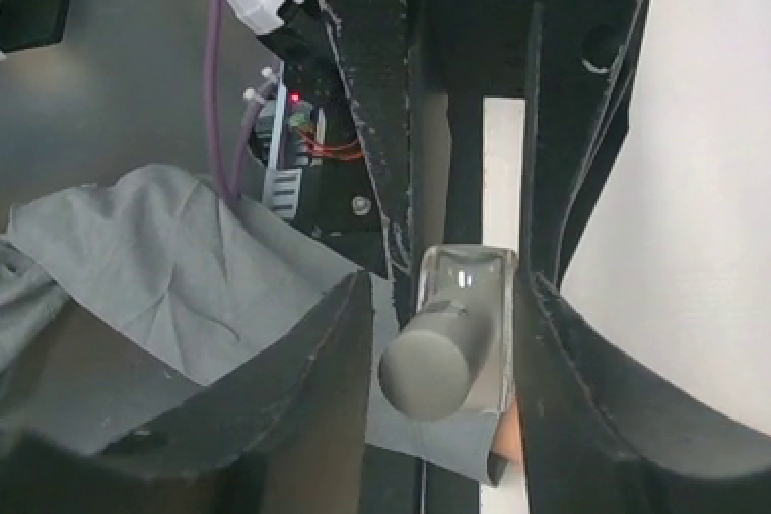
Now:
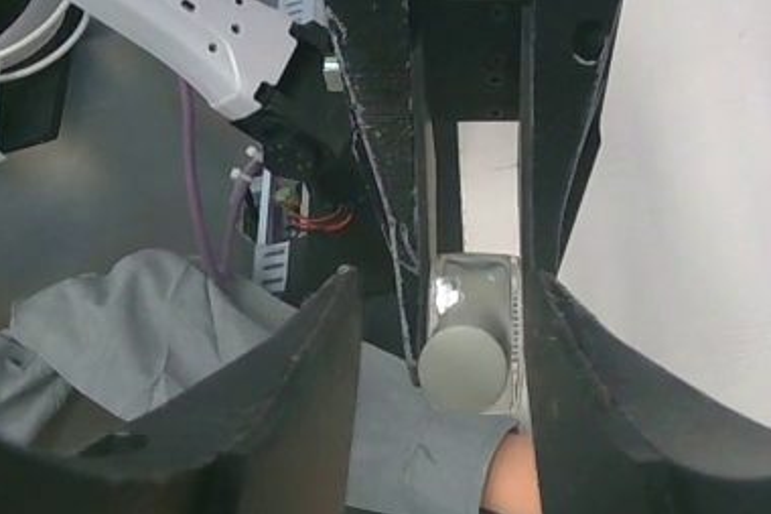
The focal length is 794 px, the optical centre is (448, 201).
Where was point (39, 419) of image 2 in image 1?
[33, 327]
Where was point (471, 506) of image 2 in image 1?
[480, 448]
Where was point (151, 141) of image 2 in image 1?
[160, 53]
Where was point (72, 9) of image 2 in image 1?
out of view
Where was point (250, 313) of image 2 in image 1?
[261, 238]
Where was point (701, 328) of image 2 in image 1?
[719, 290]
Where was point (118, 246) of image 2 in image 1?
[121, 159]
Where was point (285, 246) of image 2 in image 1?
[296, 173]
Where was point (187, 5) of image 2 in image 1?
out of view
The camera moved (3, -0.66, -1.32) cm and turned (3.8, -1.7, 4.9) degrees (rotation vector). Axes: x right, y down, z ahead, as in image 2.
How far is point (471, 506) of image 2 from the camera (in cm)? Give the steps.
Match in image 1: (480, 448)
Lens distortion: small
Without the rotation = (480, 448) rotated by (-3.8, 1.7, -4.9) degrees = (528, 503)
Parallax in x = 528 - 471 = 57 px
Pixels from centre = 528 - 448 = 80 px
Depth = (focal length * move right - pixels from centre * move ahead) / parallax = (794 * 3 - 80 * (-1.32)) / 57 = (2382 - (-105.6)) / 57 = 2487.6 / 57 = 43.6 cm
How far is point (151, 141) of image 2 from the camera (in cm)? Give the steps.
Match in image 1: (160, 53)
Lens distortion: small
Without the rotation = (160, 53) rotated by (-3.8, 1.7, -4.9) degrees = (180, 132)
Parallax in x = 180 - 151 = 29 px
Pixels from centre = 180 - 448 = -268 px
Depth = (focal length * move right - pixels from centre * move ahead) / parallax = (794 * 3 - (-268) * (-1.32)) / 29 = (2382 - 353.76) / 29 = 2028.24 / 29 = 69.9 cm
